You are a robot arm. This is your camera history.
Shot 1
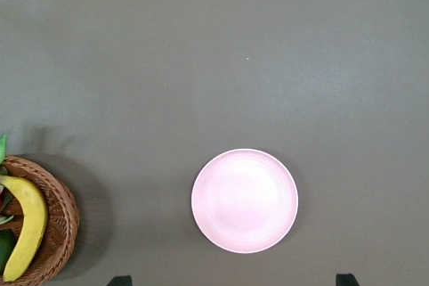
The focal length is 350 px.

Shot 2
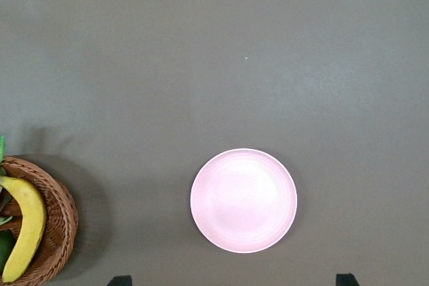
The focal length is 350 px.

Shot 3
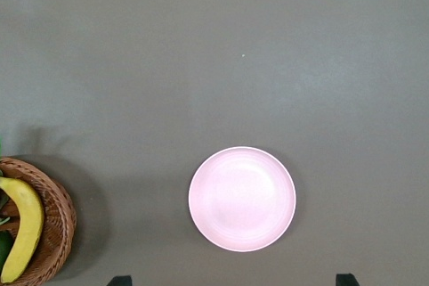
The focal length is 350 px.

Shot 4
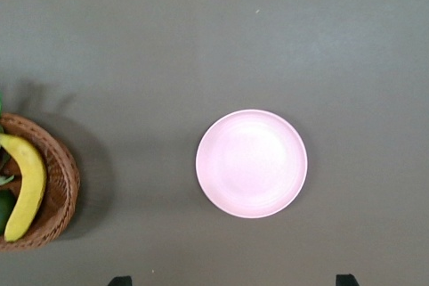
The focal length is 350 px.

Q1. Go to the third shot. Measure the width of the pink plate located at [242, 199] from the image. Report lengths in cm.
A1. 20.0

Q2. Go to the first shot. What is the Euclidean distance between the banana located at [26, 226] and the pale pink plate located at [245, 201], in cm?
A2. 39.2

